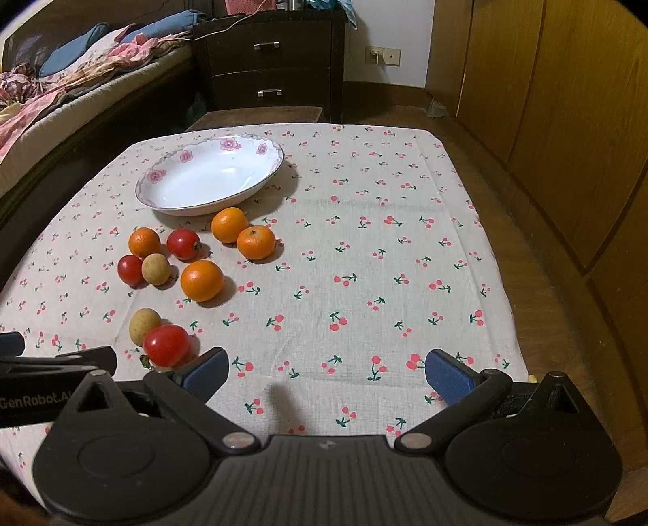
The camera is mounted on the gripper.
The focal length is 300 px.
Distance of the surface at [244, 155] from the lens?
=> Approximately 37.7 cm.
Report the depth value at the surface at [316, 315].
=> Approximately 22.9 cm.
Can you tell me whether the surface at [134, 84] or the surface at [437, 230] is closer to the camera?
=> The surface at [437, 230].
